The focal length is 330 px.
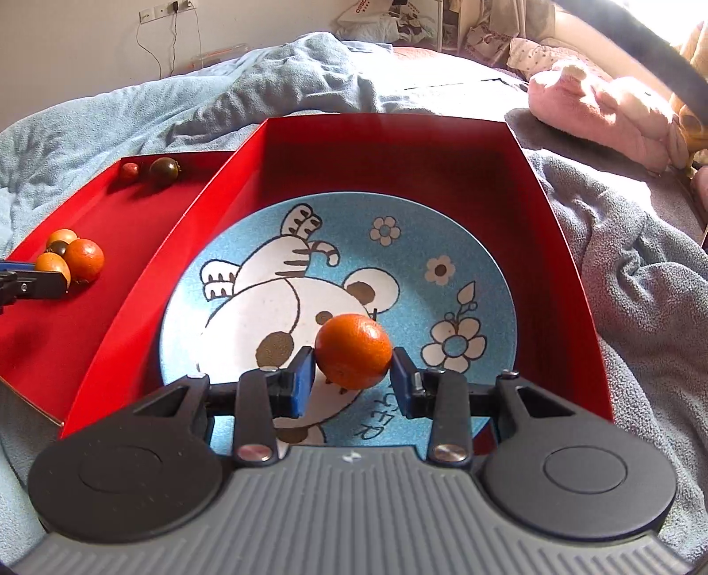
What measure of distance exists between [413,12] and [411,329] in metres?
2.49

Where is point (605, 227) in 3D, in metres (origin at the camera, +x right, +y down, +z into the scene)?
(0.208, -0.041, 0.211)

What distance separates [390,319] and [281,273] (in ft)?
0.28

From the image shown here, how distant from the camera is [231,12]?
1368 mm

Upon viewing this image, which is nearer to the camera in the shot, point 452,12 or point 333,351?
point 333,351

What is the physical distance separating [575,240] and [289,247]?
231 millimetres

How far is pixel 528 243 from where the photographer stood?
7.92 inches

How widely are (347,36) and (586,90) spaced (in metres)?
1.88

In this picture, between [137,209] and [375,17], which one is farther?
[375,17]

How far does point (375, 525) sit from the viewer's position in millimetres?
39

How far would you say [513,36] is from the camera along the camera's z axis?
135.5 cm

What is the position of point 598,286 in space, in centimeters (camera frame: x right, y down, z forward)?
(17.7, 0.7, 19.1)

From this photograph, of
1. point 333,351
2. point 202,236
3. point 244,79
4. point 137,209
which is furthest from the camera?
point 244,79

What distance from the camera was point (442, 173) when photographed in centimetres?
28.6

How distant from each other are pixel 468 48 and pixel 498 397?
218.5 centimetres

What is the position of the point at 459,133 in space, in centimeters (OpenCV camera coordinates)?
(9.8, -13.2, 27.2)

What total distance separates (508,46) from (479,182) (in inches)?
71.91

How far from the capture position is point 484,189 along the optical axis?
264mm

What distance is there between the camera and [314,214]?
0.802ft

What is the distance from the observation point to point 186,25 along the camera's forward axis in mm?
1291

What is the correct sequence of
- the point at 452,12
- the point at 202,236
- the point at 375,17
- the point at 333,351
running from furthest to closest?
the point at 375,17
the point at 452,12
the point at 202,236
the point at 333,351

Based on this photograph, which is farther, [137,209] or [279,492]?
[137,209]

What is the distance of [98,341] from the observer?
183 millimetres
